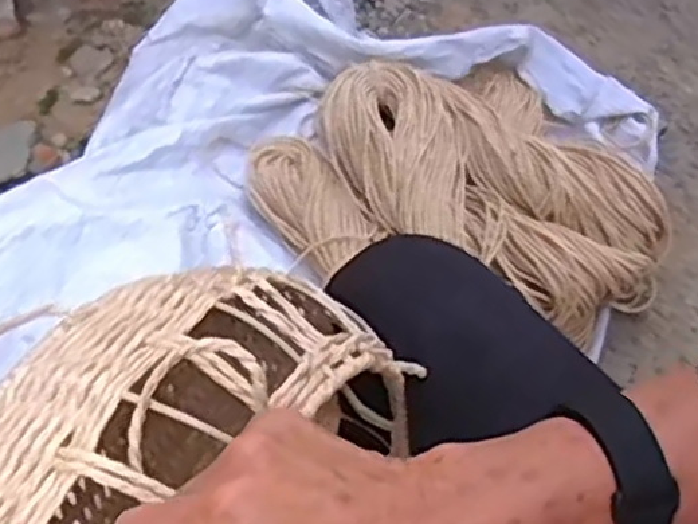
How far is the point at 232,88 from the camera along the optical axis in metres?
1.231

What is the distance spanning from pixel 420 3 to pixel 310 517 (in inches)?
54.22

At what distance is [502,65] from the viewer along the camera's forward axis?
130.7 centimetres

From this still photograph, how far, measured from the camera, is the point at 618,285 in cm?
97.4

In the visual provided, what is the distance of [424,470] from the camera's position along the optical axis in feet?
1.064

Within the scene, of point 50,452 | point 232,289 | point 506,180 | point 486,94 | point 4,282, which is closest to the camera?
point 50,452

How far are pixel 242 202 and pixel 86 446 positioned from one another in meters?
0.783

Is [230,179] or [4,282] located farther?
[230,179]

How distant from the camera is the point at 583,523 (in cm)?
31.2

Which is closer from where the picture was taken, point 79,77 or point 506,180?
point 506,180

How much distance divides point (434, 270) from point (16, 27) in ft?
3.300

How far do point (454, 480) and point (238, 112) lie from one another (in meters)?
0.956

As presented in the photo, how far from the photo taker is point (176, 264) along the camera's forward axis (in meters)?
1.048

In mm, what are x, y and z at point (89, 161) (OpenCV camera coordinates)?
(-302, -122, 1084)

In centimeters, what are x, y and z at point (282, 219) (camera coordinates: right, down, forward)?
(-8.0, -5.5, 111.9)

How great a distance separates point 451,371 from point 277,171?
0.675 metres

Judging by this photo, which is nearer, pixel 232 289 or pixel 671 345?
pixel 232 289

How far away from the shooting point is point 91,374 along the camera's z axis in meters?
0.380

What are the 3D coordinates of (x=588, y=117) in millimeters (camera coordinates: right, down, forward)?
(380, -229, 1312)

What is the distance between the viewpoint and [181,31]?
1332 mm

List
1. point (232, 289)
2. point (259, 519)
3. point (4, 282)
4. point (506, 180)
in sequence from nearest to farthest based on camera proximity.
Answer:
point (259, 519), point (232, 289), point (4, 282), point (506, 180)

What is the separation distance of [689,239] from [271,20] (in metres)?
0.703

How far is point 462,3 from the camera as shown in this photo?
5.151ft
